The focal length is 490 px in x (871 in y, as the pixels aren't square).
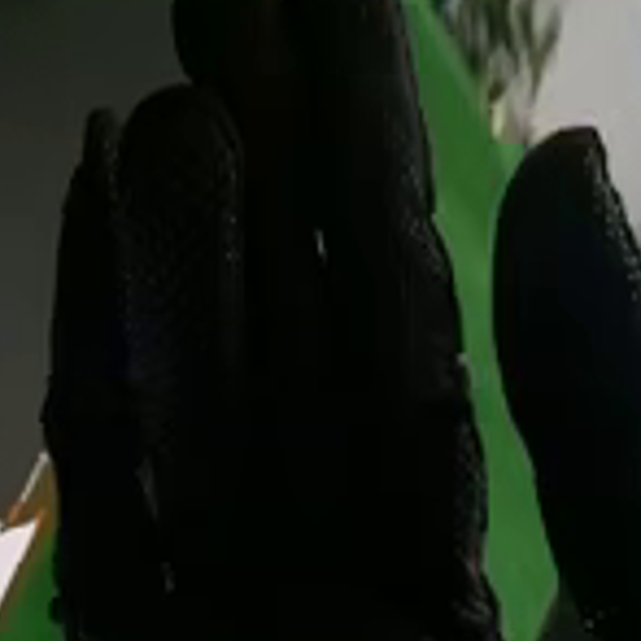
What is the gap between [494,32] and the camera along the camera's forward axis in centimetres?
298.3

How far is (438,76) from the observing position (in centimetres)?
150.0

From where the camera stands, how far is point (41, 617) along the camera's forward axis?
1.225 meters

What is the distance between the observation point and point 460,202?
153.4cm

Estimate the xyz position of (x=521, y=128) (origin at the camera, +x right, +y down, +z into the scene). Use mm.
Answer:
(1202, -649, 3087)

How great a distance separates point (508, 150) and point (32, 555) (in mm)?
1507

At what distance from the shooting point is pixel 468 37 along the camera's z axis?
2943 mm

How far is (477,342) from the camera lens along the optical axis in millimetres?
1549

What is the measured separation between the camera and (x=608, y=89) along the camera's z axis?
9.945 ft

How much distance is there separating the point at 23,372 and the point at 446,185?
1.404 meters

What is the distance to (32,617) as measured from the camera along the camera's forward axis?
122.5 cm

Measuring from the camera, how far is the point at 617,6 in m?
2.862

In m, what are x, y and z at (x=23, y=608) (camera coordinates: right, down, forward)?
(-0.780, 0.426, 1.219)

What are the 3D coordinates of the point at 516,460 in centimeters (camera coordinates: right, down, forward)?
(61.7, 25.0, 159.9)
